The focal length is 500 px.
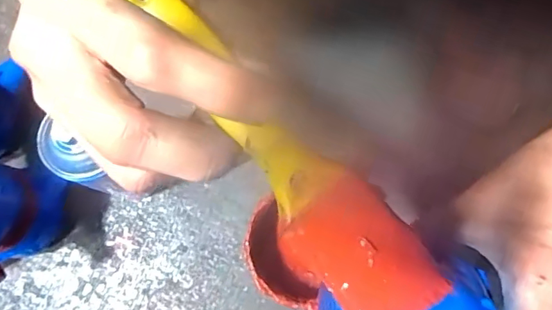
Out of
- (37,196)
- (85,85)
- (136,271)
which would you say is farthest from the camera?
(136,271)

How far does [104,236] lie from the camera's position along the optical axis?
511 millimetres

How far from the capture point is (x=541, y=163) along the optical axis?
0.261m

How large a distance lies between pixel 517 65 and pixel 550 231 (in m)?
0.329

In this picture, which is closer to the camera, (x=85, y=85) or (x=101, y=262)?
(x=85, y=85)

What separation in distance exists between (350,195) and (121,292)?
1.262 ft

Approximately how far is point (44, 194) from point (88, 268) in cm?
9.3

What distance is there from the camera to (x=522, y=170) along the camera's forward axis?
0.265 meters

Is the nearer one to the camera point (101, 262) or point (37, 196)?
point (37, 196)

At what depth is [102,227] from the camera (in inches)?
20.18

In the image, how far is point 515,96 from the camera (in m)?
0.518

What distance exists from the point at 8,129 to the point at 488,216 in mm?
444

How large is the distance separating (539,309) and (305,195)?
12.8cm

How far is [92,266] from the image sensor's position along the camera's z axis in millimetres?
507

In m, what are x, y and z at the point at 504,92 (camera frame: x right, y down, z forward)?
(0.242, -0.067, 0.519)

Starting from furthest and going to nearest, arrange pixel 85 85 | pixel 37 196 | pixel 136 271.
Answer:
pixel 136 271
pixel 37 196
pixel 85 85

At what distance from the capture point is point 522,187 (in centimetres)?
25.9

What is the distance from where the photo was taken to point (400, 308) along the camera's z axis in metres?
0.188

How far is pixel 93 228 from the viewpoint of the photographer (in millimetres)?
512

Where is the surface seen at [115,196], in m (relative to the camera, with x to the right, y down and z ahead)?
(-0.164, 0.041, 0.516)

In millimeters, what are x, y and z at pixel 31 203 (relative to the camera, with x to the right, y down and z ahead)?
(-214, 42, 442)

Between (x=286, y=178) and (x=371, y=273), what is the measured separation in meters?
0.046

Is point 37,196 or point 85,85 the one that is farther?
point 37,196
